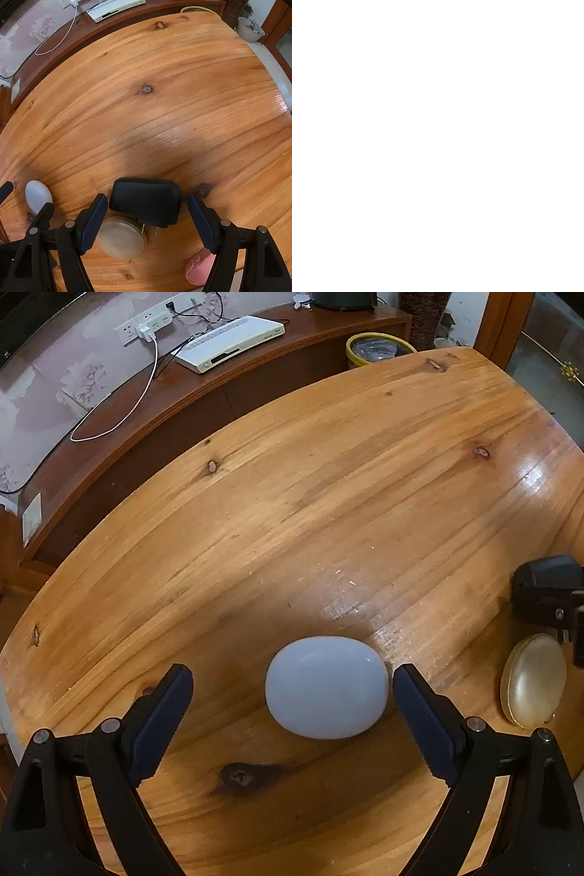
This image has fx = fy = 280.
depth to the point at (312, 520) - 14.6 cm
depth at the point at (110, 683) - 13.8 cm
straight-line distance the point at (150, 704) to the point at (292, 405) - 19.7 cm
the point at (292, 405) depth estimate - 16.9 cm
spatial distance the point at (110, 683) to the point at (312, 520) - 15.9 cm
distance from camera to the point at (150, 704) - 7.9 cm
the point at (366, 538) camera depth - 14.1 cm
